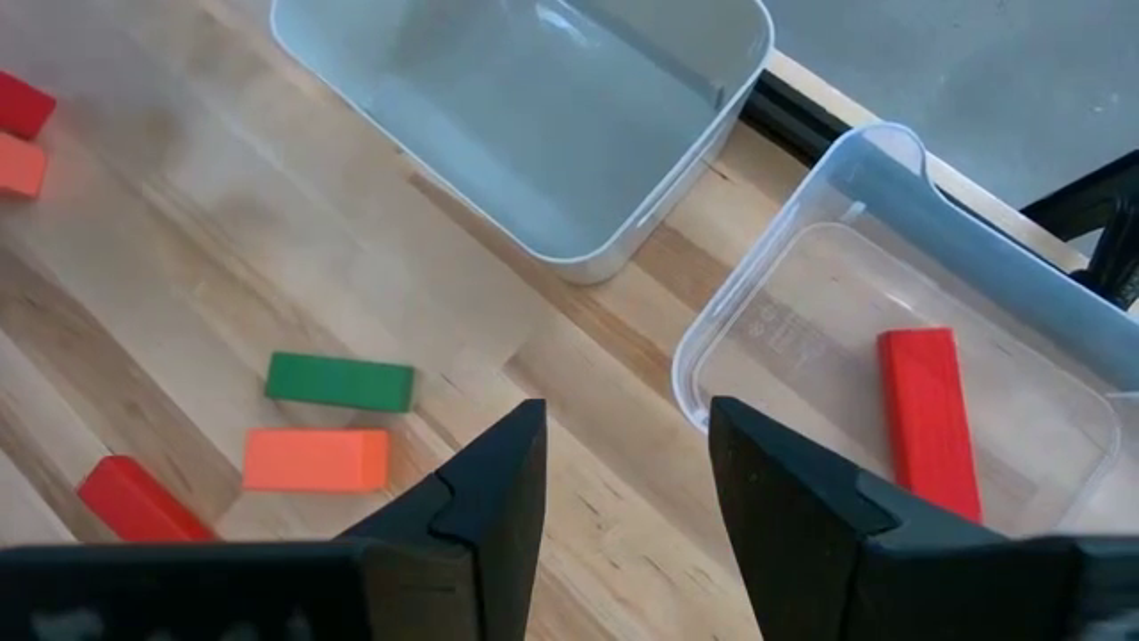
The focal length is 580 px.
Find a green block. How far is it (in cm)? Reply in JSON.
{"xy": [310, 380], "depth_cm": 30.0}
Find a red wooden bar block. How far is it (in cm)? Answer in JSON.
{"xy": [25, 104], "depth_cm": 34.8}
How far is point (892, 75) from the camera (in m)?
1.150
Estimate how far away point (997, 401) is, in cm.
27.6
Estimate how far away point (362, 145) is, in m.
0.336
